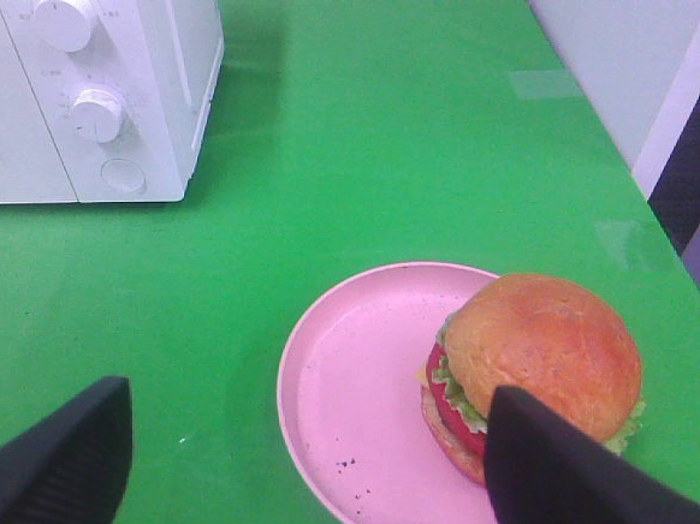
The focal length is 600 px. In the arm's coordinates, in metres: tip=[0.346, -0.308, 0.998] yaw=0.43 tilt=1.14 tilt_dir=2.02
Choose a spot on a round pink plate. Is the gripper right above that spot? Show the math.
Round pink plate: at (351, 409)
Spot straight below the gripper: below the image
Error right in the image: about 0.023 m
Error up in the image: about 0.148 m
Image right, in the arm's axes = (cos(yaw), sin(yaw)) = (cos(0.43), sin(0.43)) = (0.909, 0.417)
Image up, in the arm's axes = (-sin(yaw), cos(yaw)) = (-0.417, 0.909)
Move = error right * image right + error up * image up = 0.023 * (0.909, 0.417) + 0.148 * (-0.417, 0.909) = (-0.041, 0.144) m
New position = tip + move = (0.346, -0.308) + (-0.041, 0.144) = (0.305, -0.164) m
Distance to move = sqrt((-0.041)^2 + 0.144^2) = 0.150 m
Lined up (within 0.02 m)? 0.150 >= 0.02, so no
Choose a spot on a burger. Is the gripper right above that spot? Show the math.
Burger: at (537, 359)
Spot straight below the gripper: below the image
Error right in the image: about 0.114 m
Error up in the image: about 0.122 m
Image right, in the arm's axes = (cos(yaw), sin(yaw)) = (cos(0.43), sin(0.43)) = (0.909, 0.417)
Image up, in the arm's axes = (-sin(yaw), cos(yaw)) = (-0.417, 0.909)
Move = error right * image right + error up * image up = 0.114 * (0.909, 0.417) + 0.122 * (-0.417, 0.909) = (0.053, 0.158) m
New position = tip + move = (0.346, -0.308) + (0.053, 0.158) = (0.399, -0.150) m
Distance to move = sqrt(0.053^2 + 0.158^2) = 0.167 m
Lined up (within 0.02 m)? 0.167 >= 0.02, so no
